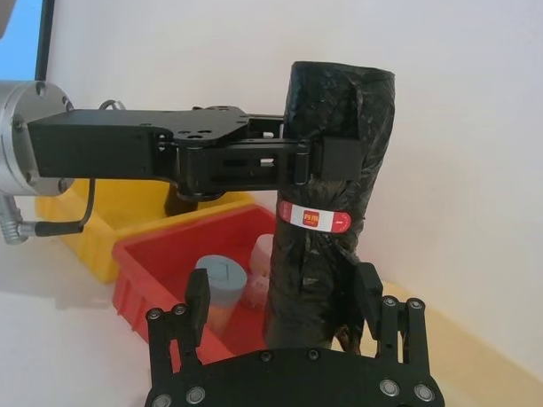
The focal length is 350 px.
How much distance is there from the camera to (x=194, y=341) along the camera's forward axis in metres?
0.136

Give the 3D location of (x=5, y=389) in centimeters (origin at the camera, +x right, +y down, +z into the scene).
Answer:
(-19.4, 13.6, 25.3)

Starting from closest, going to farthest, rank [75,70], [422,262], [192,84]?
[422,262] → [192,84] → [75,70]

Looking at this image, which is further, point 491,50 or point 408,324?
point 491,50

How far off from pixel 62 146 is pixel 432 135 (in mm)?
354

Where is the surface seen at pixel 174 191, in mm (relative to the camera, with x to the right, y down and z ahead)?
(-136, -16, 489)

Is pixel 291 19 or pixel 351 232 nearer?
pixel 351 232

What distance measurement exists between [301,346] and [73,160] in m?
0.143

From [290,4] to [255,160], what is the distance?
1.264ft

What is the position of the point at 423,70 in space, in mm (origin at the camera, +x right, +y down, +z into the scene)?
(163, -143, 371)

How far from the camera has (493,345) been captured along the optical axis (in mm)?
378

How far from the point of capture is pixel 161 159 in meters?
0.150

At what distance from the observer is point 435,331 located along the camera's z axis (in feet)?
1.292

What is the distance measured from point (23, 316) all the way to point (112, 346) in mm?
81

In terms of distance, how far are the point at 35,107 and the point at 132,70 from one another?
53.8cm

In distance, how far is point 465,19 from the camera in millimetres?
340

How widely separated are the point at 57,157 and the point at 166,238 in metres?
0.220

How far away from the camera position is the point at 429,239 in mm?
398

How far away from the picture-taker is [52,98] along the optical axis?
0.545ft

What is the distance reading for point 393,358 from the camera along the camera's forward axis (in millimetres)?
127

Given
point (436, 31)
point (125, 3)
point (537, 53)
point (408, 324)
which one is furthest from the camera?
point (125, 3)

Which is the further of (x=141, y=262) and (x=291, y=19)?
(x=291, y=19)

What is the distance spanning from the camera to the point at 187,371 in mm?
110
